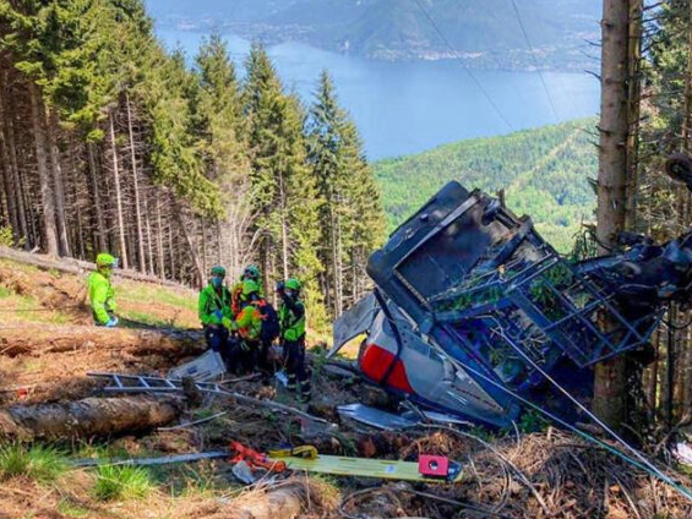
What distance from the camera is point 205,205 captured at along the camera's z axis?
117ft

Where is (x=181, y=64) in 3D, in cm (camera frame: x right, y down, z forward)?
(-1004, -1194, 3971)

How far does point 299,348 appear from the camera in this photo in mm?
9915

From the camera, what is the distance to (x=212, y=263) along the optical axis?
45.2 meters

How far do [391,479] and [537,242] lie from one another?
389cm

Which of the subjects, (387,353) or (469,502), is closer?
(469,502)

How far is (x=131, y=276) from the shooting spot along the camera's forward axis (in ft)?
93.0

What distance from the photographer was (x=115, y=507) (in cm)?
468

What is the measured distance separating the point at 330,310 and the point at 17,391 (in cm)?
4530

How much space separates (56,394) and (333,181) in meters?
38.2

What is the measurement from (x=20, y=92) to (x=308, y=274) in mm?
19584

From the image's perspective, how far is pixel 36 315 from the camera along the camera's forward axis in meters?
12.9

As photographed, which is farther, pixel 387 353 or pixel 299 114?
pixel 299 114

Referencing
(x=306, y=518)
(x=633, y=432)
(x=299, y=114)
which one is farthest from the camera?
(x=299, y=114)

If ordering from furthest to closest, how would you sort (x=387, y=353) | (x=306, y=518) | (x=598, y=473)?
(x=387, y=353) > (x=598, y=473) > (x=306, y=518)

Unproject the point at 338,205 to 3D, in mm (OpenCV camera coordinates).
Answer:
(-523, -3864, 46019)

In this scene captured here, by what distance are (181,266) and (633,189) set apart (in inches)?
1564

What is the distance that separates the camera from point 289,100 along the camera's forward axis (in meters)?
40.1

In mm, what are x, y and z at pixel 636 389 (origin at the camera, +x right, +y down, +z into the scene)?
(3346, 1504, 7470)

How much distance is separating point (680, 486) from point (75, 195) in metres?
38.5

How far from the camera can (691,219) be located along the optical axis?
16.1 metres

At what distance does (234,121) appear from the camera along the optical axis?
38.2 metres
